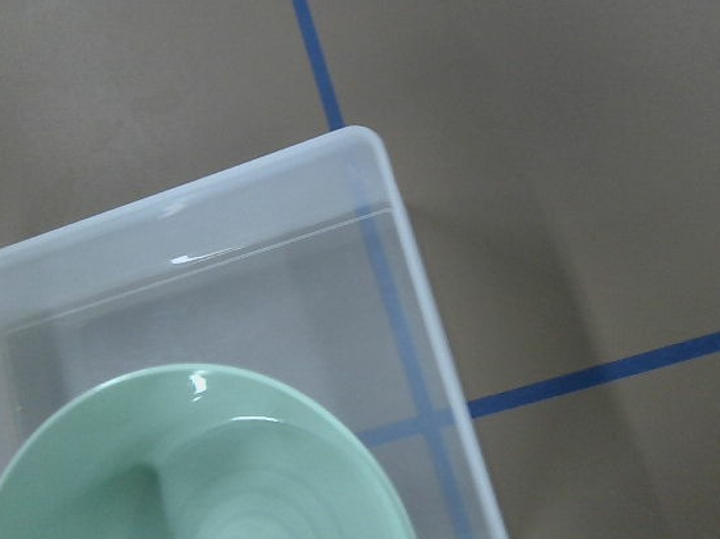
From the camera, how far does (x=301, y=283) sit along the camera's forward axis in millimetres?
385

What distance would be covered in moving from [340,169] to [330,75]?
0.112 metres

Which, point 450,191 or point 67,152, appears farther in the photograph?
point 67,152

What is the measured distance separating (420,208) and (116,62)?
24.4 centimetres

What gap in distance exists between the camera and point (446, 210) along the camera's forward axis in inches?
14.59

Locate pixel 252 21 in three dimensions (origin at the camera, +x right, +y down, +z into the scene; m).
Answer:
(-0.073, -0.168, 0.418)

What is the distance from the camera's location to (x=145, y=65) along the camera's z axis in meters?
0.433

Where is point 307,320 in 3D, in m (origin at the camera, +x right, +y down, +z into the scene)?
(-0.032, 0.032, 0.382)

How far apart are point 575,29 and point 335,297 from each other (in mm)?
218

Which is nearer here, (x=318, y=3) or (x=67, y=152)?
(x=318, y=3)

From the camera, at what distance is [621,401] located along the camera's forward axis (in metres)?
0.335

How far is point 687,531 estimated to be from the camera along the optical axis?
31.9 cm

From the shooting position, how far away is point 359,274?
1.239ft

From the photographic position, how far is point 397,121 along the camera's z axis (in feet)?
1.264

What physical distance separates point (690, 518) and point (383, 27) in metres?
0.339

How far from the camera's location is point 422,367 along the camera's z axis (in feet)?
1.187

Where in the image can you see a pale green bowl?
(87, 475)

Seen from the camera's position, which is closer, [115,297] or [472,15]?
[472,15]
